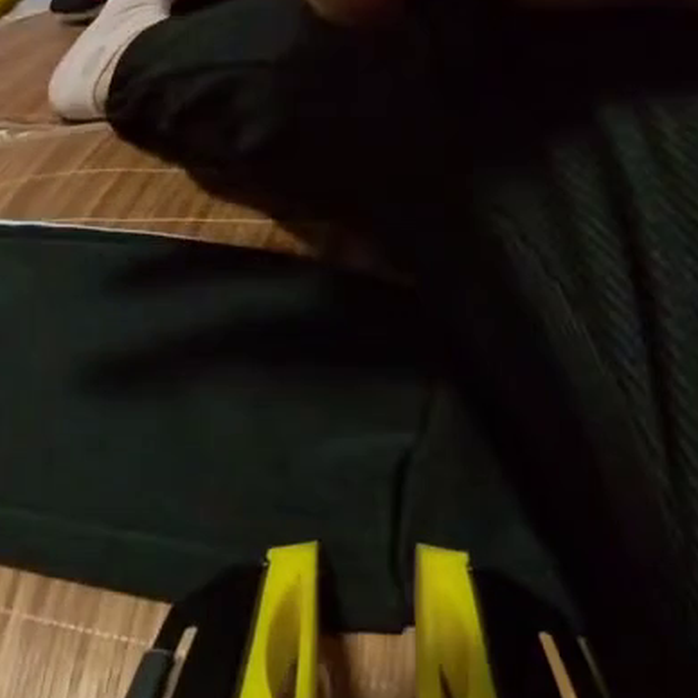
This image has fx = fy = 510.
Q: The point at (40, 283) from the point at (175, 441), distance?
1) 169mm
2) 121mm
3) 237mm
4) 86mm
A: 1
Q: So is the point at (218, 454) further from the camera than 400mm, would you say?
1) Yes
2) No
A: 2
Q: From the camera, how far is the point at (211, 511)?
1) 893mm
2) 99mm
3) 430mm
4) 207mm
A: 4
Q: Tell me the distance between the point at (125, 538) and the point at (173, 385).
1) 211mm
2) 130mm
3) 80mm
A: 3
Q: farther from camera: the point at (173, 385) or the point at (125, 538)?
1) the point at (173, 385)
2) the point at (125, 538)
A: 1
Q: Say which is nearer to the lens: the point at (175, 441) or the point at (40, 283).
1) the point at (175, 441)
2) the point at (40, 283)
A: 1
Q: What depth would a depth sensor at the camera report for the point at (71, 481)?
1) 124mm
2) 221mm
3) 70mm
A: 2
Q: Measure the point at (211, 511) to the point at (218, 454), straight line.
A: 28mm
